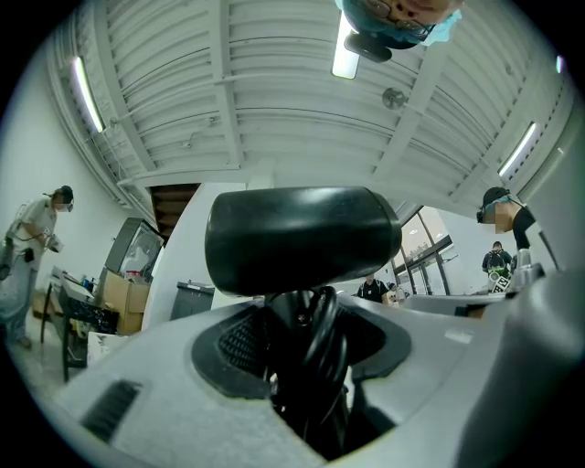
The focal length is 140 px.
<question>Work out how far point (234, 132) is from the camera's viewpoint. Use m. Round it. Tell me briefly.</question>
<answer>The distance from the camera to point (234, 132) is 1.3 meters.</answer>
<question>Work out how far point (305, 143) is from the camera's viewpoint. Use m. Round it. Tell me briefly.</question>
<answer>The distance from the camera to point (305, 143) is 1.6 meters.</answer>
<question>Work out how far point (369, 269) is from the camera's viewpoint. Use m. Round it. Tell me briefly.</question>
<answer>The distance from the camera to point (369, 269) is 0.1 meters.</answer>
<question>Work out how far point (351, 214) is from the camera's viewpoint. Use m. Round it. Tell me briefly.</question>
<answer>The distance from the camera to point (351, 214) is 0.1 meters.</answer>
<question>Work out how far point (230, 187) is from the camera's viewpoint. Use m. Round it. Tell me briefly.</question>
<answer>The distance from the camera to point (230, 187) is 1.8 meters.</answer>
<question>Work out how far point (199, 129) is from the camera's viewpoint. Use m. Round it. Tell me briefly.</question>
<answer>The distance from the camera to point (199, 129) is 1.3 meters.</answer>
